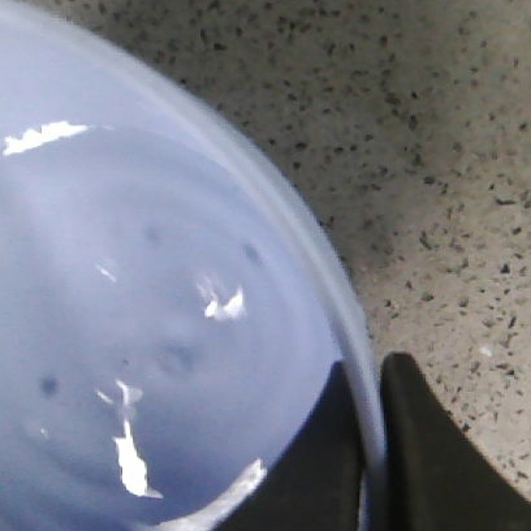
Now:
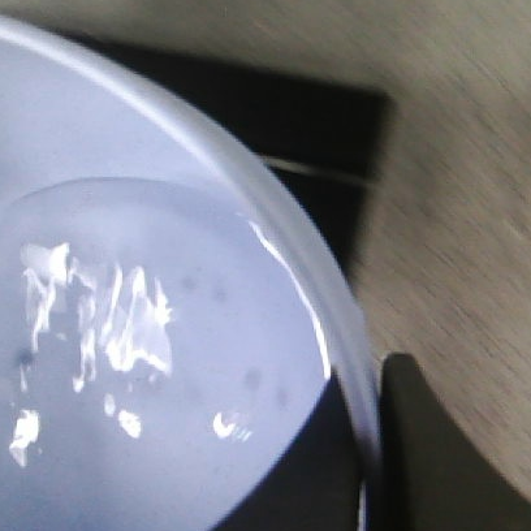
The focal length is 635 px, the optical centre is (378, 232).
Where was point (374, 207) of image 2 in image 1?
out of view
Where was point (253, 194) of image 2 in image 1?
moved
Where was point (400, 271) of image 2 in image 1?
out of view
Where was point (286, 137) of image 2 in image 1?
out of view
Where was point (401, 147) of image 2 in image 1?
out of view
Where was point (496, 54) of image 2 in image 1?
out of view
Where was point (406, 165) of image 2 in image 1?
out of view
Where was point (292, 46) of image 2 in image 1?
out of view
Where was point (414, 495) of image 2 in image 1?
on the gripper
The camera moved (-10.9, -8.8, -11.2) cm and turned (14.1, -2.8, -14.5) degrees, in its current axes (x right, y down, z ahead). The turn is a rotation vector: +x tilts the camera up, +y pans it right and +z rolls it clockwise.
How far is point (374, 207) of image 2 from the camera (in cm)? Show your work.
Match in image 1: out of view, so can't triangulate
Depth by eye ≈ 32.1 cm
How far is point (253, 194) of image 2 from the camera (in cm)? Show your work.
Match in image 1: it moved, so can't triangulate
Depth by eye ≈ 10.6 cm
